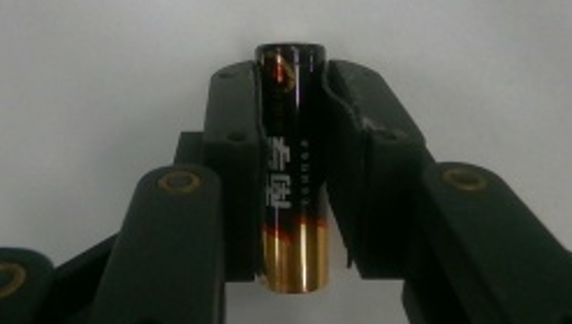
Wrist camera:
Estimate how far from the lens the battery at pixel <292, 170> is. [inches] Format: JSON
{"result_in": 3.6}
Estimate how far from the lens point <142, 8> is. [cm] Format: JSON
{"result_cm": 10.6}
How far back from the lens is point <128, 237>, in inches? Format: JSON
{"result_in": 2.4}
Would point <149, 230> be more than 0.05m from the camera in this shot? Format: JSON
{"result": true}
